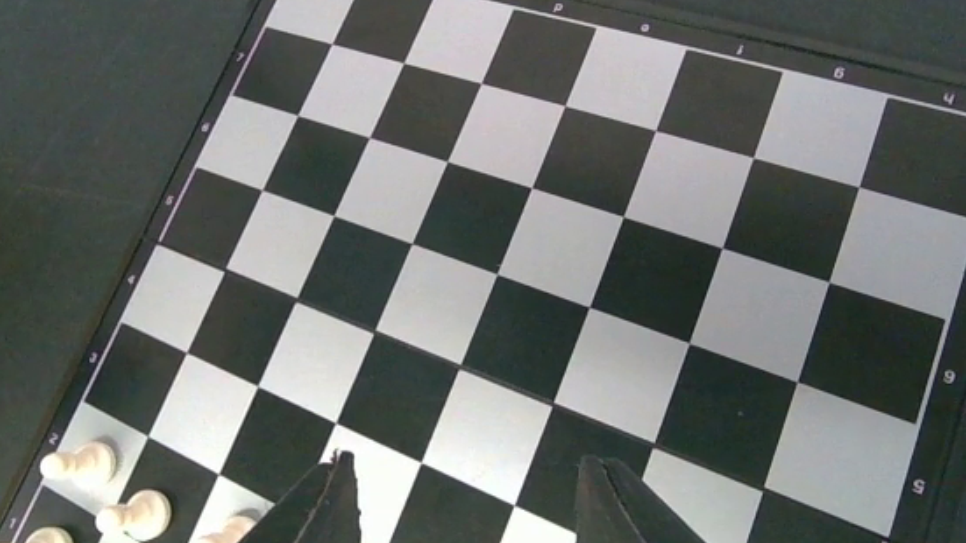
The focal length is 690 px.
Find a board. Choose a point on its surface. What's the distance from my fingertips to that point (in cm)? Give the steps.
Where the fingertips would meet: at (466, 498), depth ≈ 9.6 cm
Board: at (595, 172), depth ≈ 22.6 cm
Forward = object depth − fingertip depth = 22.6 − 9.6 = 13.0 cm
Right of the fingertips ≈ 4.6 cm
Down from the fingertips ≈ -6.2 cm
Distance = √(forward² + right² + down²) = √(13.0² + 4.6² + (-6.2)²) = 15.1 cm
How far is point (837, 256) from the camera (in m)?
0.203
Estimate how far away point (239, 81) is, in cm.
26.9
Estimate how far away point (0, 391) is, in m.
0.275
